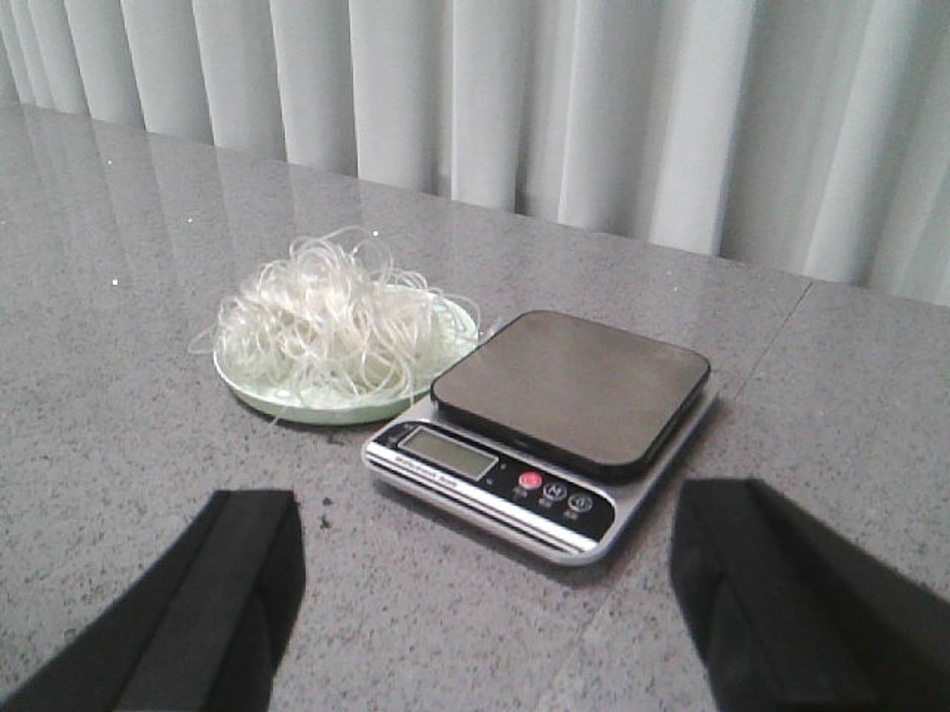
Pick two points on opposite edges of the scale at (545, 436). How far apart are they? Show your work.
Real span ≈ 14.1 cm
Edges: (445, 372), (661, 475)
Span in the image = √((661 - 445)² + (475 - 372)²) = 239 px
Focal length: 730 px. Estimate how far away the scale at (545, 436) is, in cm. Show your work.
Distance from the camera = focal length × real span / span in the image = 730 × 14.1 / 239 = 43.1 cm
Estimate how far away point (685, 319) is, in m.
0.604
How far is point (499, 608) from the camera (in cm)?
33.8
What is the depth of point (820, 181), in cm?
66.9
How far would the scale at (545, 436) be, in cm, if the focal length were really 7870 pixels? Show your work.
Distance from the camera = focal length × real span / span in the image = 7870 × 14.1 / 239 = 464.3 cm
